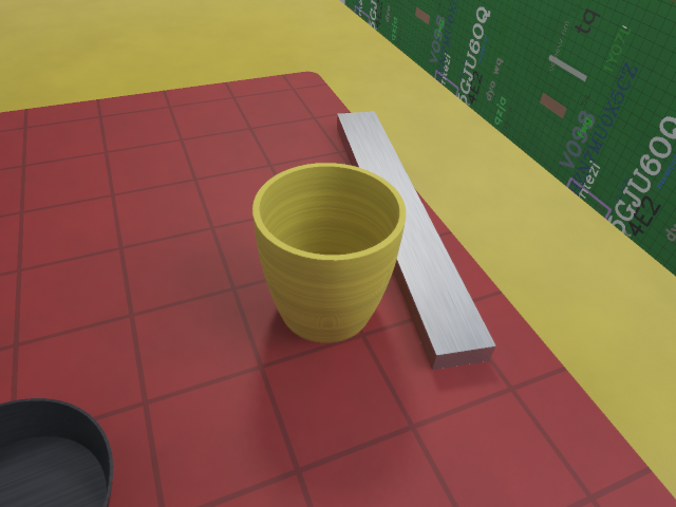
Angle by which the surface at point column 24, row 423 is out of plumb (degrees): 17°
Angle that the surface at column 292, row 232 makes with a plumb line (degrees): 8°
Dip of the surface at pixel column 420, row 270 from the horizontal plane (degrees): 0°
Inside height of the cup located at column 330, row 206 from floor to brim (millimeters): 69 mm
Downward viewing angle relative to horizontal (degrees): 44°
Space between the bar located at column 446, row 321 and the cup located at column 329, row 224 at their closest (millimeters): 16 mm
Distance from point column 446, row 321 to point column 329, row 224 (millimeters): 83 mm
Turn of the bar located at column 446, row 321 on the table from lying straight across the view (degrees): 78°
